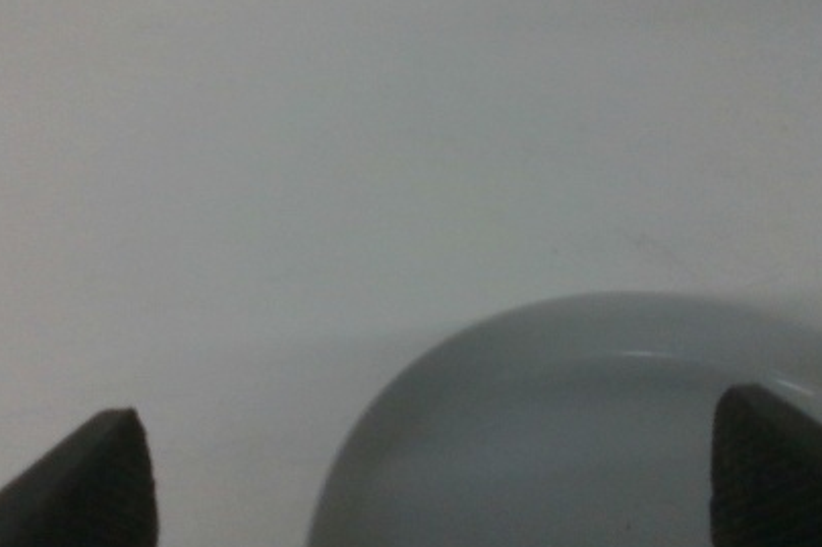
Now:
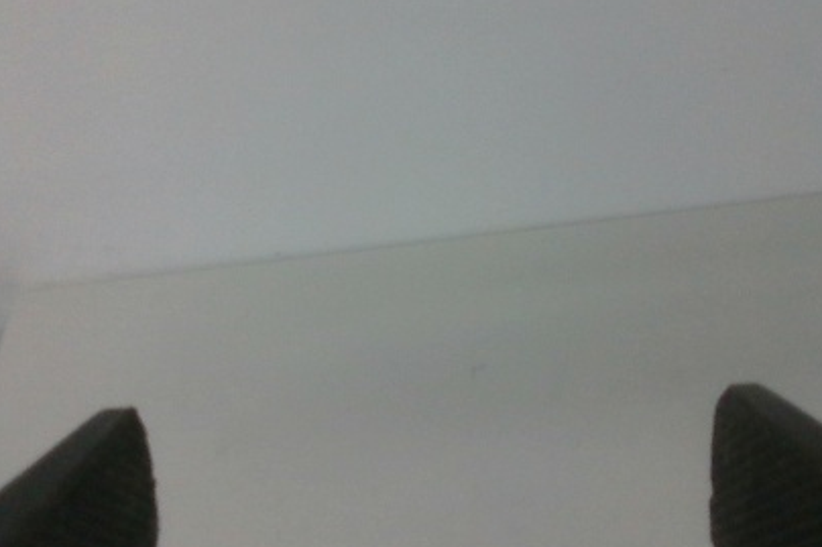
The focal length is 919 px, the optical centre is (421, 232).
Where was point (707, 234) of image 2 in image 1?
out of view
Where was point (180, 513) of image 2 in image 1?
[77, 69]
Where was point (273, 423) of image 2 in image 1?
[190, 14]
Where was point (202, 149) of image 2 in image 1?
out of view
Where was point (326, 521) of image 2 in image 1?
[242, 77]
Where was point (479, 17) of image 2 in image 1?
out of view
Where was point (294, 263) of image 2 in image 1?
out of view
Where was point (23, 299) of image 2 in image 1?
out of view
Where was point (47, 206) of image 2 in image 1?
out of view
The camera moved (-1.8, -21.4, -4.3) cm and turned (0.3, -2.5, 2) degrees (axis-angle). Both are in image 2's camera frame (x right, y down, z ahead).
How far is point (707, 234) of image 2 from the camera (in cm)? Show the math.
Match in image 1: out of view, so can't triangulate
Estimated depth ≈ 61.8 cm
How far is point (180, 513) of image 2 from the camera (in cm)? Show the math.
Match in image 1: (77, 69)
Lens distortion: small
Without the rotation = (77, 69) rotated by (-0.3, 2.5, -2) degrees = (117, 88)
Parallax in y = 88 − 513 = -425 px
Pixels from centre = 88 − 232 = -144 px
Depth = (focal length × move down − pixels from centre × move ahead) / parallax = (919 × (-21.4) − (-144) × (-4.3)) / (-425) = (-19666.6 − 619.2) / (-425) = -20285.8 / (-425) = 47.7 cm
